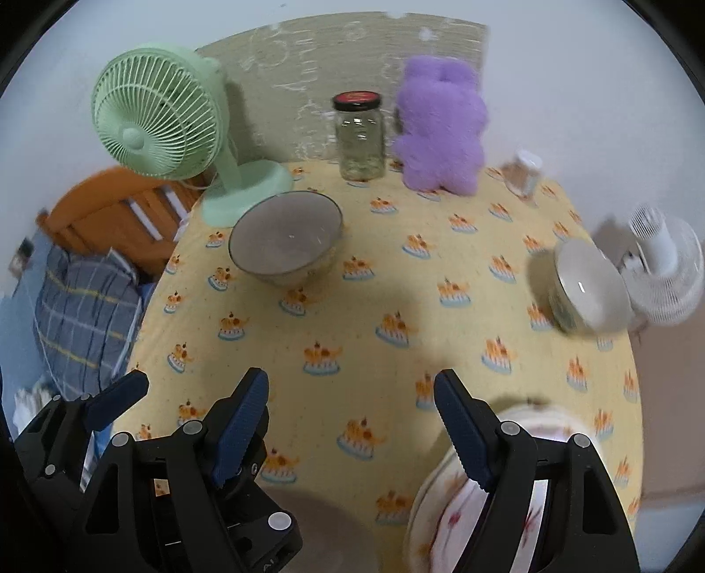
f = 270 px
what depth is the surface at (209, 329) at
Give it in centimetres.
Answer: 29.9
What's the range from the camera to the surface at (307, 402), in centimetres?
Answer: 24.9
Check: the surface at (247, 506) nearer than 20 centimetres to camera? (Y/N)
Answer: Y
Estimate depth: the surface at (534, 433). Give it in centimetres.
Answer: 16.6
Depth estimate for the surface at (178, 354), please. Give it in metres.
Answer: 0.283
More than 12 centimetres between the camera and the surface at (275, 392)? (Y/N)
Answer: Y
